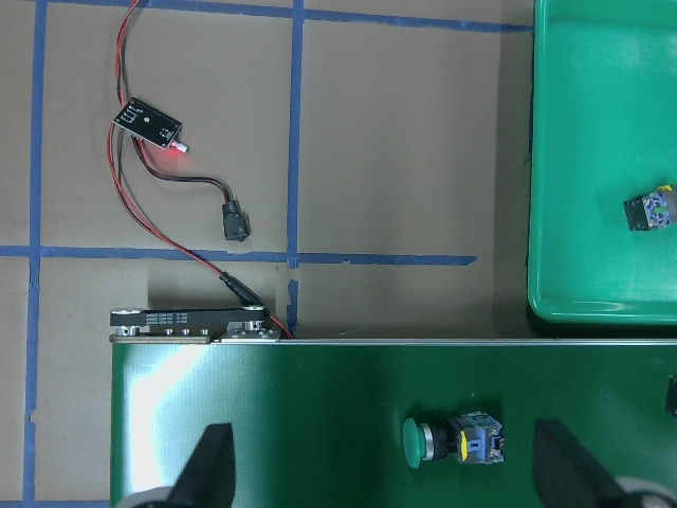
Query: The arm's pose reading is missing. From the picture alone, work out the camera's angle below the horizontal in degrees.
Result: 85°
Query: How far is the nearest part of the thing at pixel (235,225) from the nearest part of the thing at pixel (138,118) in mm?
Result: 72 mm
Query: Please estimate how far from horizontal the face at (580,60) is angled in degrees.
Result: 0°
